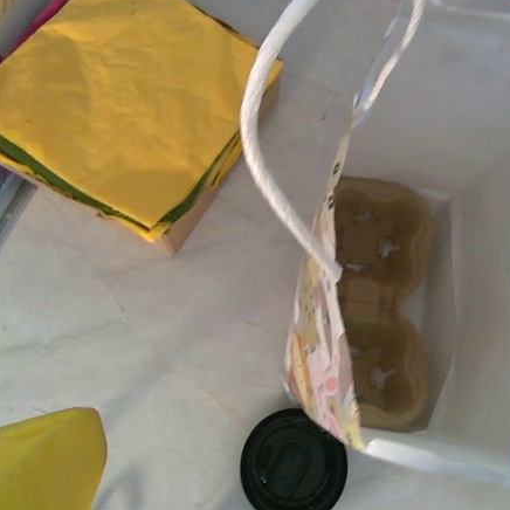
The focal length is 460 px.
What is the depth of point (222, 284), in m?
0.431
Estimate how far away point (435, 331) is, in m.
0.428
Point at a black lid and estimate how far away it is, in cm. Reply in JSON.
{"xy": [294, 463], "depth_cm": 38.7}
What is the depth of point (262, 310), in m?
0.430
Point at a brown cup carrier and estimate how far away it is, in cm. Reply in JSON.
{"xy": [381, 218], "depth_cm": 44.4}
